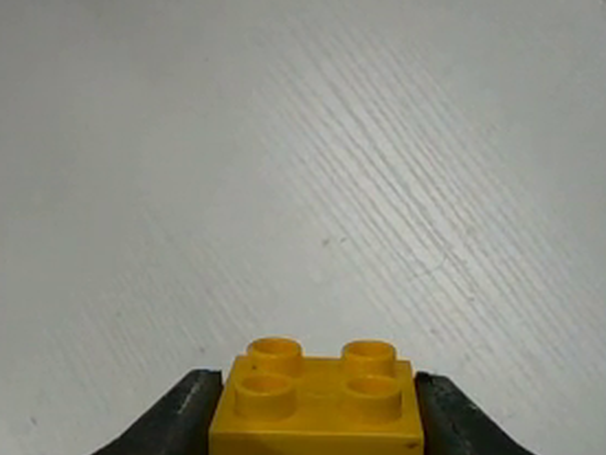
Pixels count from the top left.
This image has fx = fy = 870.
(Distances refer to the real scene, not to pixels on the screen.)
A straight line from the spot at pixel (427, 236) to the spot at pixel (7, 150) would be 19 cm long.
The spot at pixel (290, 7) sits 41 cm from the camera.
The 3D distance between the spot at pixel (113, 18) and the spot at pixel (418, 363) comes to 22 cm.
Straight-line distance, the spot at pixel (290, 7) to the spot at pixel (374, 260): 13 cm.
